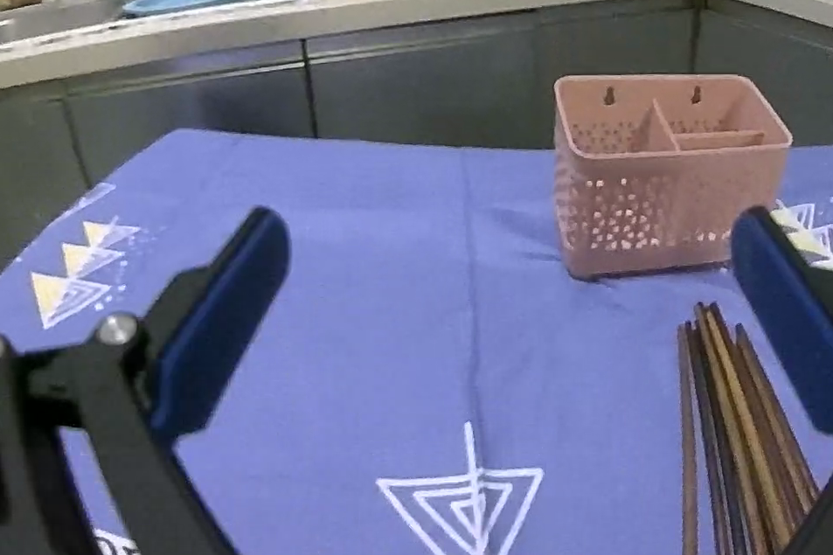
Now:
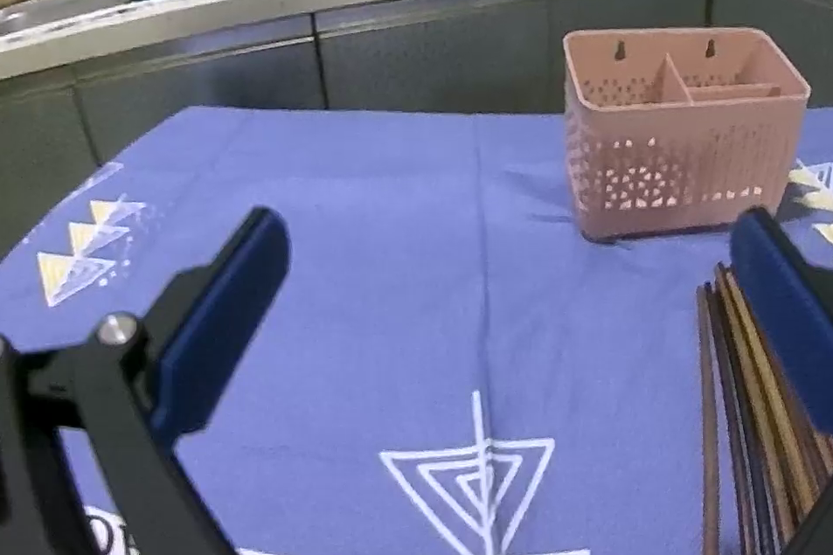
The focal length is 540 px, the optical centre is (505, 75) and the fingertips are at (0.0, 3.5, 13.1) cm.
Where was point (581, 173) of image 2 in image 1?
[569, 216]
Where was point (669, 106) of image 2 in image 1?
[655, 154]
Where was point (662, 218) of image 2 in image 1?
[646, 258]
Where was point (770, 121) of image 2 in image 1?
[752, 168]
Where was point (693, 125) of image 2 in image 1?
[678, 172]
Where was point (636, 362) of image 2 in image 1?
[621, 395]
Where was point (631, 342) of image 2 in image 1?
[615, 378]
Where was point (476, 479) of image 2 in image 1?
[469, 505]
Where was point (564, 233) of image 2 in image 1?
[551, 271]
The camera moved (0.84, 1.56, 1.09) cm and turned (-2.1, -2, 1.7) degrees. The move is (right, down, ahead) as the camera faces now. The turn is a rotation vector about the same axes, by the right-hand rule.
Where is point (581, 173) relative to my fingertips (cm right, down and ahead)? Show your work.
Match in image 1: (569, 216)
Lens distortion: too large to triangulate
Estimated depth ≈ 34.6 cm
Right of the camera ≈ 5.0 cm
Down from the camera ≈ 6.4 cm
From the fingertips = (right, down, depth) − fingertips = (5.0, 6.4, 34.6) − (0.0, 3.5, 13.1) = (5.0, 2.9, 21.5) cm
Between the fingers? no
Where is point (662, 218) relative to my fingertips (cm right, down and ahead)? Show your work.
Match in image 1: (646, 258)
Lens distortion: too large to triangulate
Estimated depth ≈ 34.3 cm
Right of the camera ≈ 10.6 cm
Down from the camera ≈ 9.6 cm
From the fingertips = (right, down, depth) − fingertips = (10.6, 9.6, 34.3) − (0.0, 3.5, 13.1) = (10.6, 6.1, 21.2) cm
Between the fingers? no
